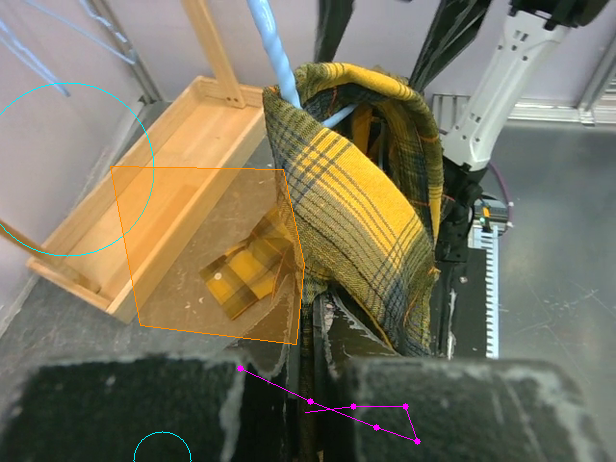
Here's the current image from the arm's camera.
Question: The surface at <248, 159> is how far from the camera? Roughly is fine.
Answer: 814 millimeters

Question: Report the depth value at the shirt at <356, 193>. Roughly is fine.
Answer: 110 millimeters

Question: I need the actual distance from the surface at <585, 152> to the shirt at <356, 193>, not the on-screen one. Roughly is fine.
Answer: 786 millimeters

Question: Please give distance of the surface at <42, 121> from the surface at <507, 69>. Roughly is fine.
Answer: 804 millimeters

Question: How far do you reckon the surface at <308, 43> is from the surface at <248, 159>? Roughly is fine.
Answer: 275 millimeters

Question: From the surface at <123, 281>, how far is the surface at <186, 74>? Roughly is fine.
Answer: 552 millimeters

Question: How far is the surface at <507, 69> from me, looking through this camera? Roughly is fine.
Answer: 457 millimeters

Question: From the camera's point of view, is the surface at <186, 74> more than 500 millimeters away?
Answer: yes

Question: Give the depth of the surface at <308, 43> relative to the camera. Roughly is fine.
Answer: 784 millimeters

